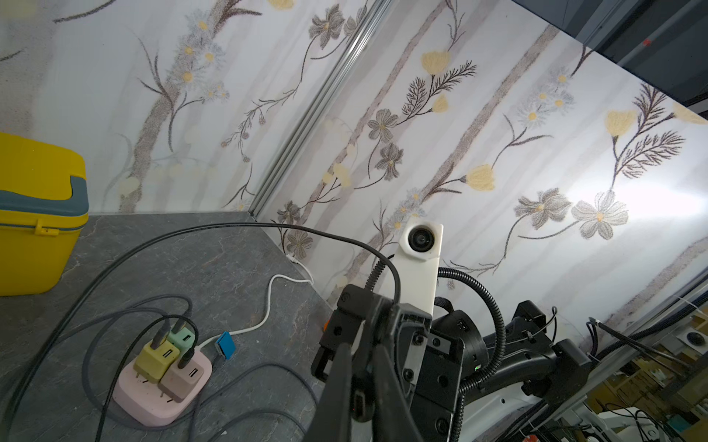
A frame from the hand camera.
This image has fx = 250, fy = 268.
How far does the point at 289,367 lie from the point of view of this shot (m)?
0.54 m
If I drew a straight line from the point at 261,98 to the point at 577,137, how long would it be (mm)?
842 mm
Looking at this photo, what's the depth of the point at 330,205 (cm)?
88 cm
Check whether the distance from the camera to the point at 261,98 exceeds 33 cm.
yep
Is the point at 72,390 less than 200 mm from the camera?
nope
